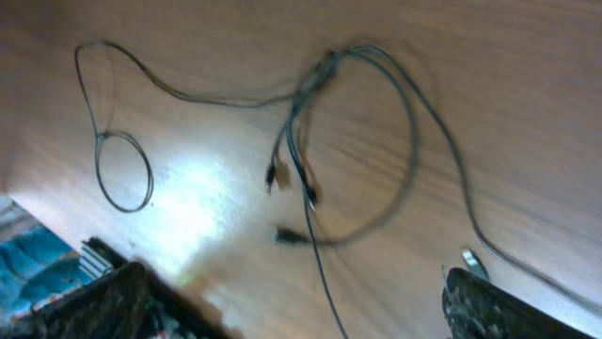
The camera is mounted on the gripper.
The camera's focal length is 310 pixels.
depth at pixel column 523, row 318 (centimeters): 6.3
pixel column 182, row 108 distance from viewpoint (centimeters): 41.0
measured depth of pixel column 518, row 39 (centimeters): 23.7
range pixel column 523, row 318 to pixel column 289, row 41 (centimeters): 31.6
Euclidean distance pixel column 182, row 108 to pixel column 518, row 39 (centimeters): 37.1
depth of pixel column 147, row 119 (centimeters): 44.5
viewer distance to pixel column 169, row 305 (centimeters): 48.1
